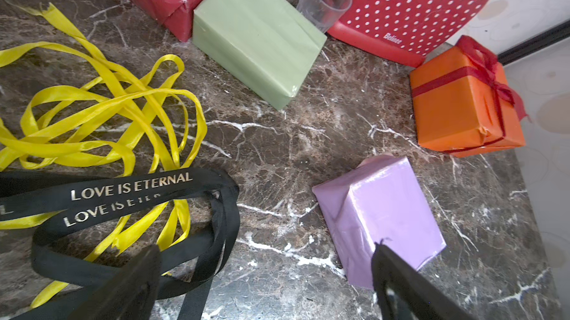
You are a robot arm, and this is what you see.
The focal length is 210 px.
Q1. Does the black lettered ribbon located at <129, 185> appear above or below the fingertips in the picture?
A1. In the picture, the black lettered ribbon located at <129, 185> is above the fingertips.

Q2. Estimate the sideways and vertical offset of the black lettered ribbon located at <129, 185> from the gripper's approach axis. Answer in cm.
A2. You'd move 15.5cm left and 6.6cm down.

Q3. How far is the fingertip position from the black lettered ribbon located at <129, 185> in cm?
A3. It measures 21.2cm.

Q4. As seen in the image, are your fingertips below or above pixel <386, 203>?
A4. The fingertips appear below pixel <386, 203> in the image.

